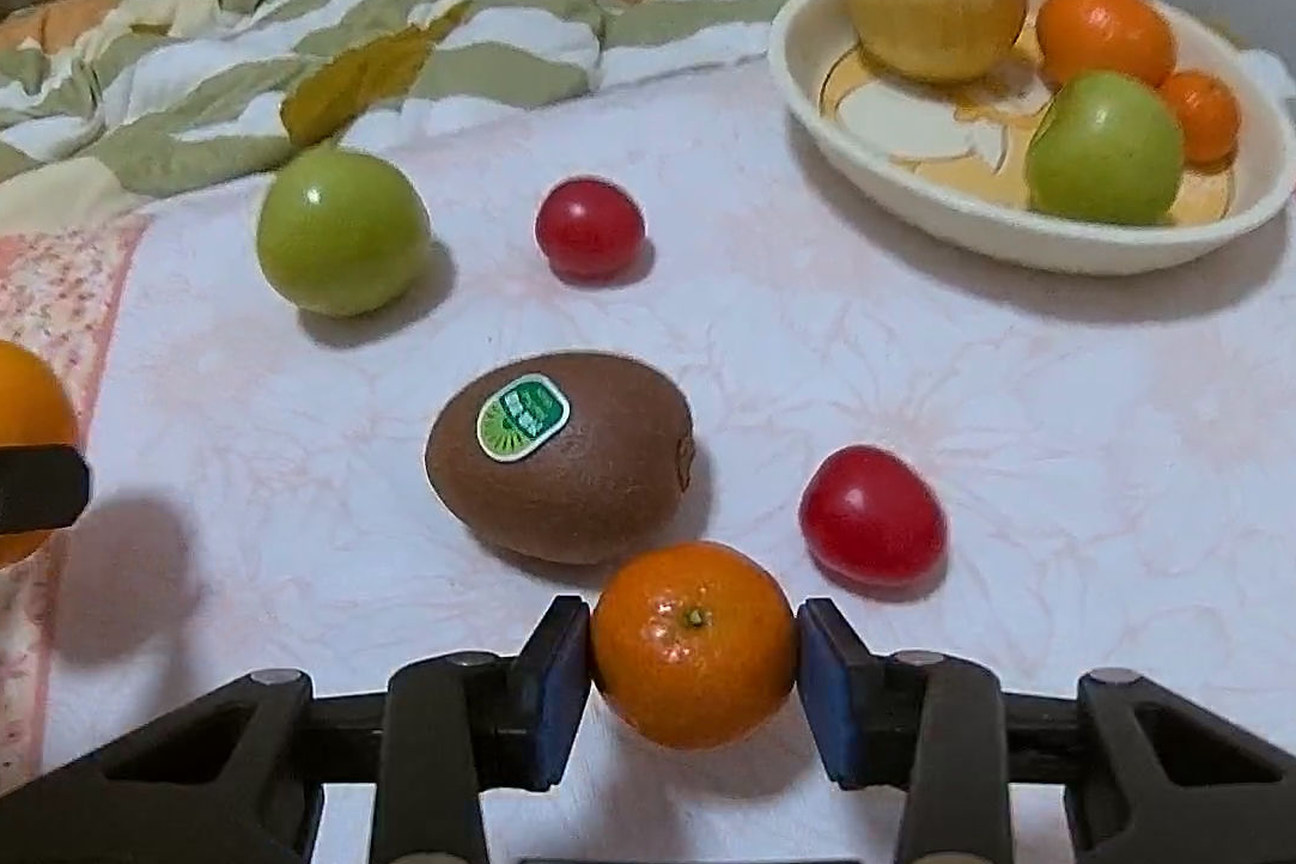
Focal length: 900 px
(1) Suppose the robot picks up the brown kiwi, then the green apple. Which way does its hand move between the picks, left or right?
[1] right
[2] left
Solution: 2
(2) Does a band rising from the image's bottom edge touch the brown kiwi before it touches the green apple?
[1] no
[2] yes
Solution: 2
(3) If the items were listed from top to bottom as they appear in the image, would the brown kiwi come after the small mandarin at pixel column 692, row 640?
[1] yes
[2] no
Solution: 2
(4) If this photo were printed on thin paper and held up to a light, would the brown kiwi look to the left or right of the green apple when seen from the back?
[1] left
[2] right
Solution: 1
